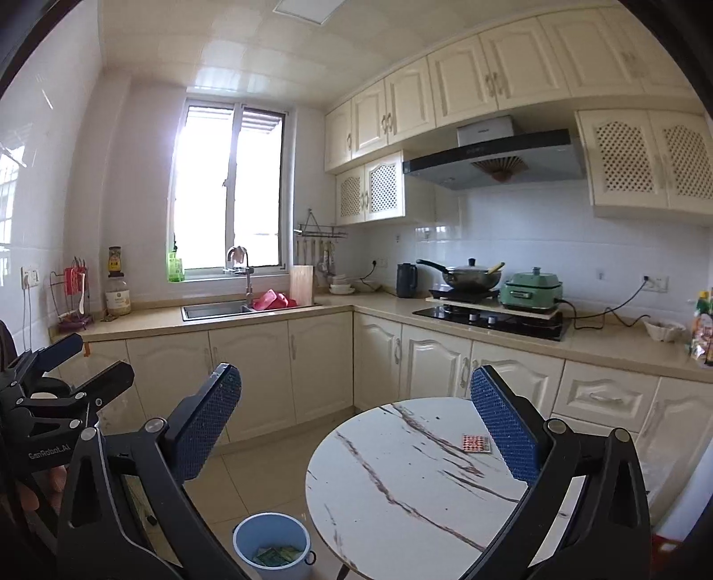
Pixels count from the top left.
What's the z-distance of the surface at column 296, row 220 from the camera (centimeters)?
approximately 200.9 cm
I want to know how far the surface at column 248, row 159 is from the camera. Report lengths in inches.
approximately 73.6 in
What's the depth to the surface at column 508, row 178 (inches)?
approximately 47.3 in
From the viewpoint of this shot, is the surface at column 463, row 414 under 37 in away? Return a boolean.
true
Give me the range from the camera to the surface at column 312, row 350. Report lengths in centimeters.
approximately 150.1 cm
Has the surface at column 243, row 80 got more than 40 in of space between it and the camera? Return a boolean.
true
